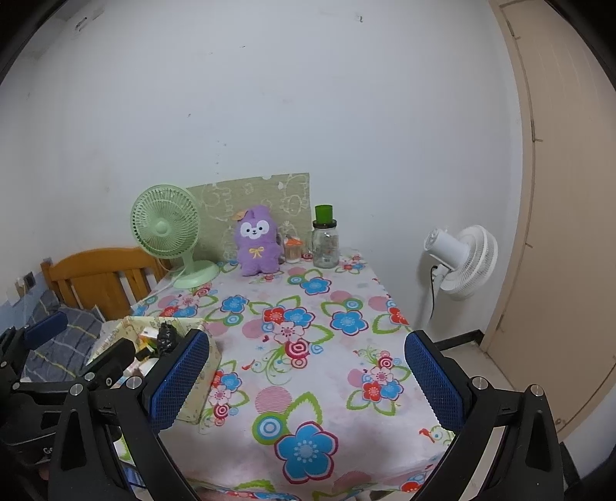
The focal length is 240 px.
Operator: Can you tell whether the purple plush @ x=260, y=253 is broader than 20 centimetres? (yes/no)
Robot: No.
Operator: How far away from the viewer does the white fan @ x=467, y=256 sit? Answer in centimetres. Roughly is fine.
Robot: 68 centimetres.
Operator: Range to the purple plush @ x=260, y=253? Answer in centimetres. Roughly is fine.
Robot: 70 centimetres.
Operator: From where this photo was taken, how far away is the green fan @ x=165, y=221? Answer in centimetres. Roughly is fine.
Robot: 53 centimetres.
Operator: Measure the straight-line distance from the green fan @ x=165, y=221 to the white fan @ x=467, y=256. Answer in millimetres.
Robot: 934 millimetres.
